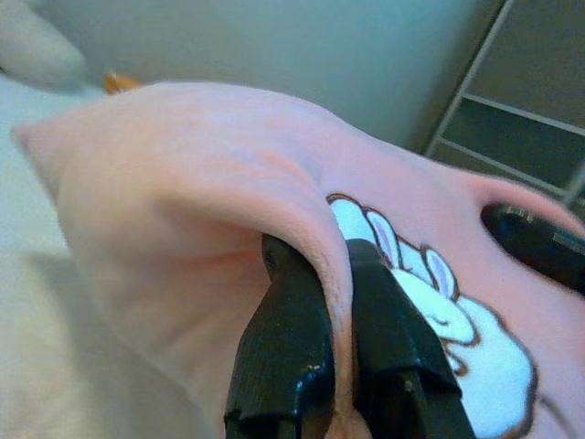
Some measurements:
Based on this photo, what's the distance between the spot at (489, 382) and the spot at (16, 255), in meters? Approx. 0.402m.
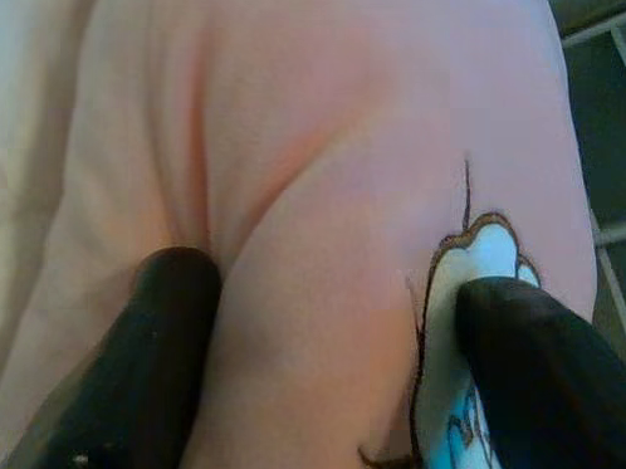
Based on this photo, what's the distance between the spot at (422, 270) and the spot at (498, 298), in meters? Approx. 0.013m.
